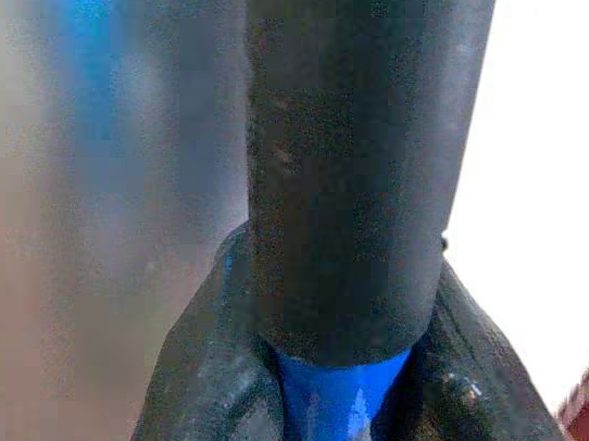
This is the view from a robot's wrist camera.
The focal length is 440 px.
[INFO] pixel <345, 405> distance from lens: 6.2 cm
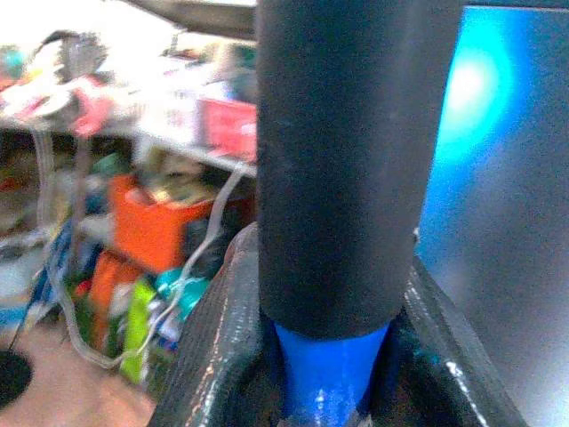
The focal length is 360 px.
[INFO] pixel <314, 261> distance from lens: 5.3 cm
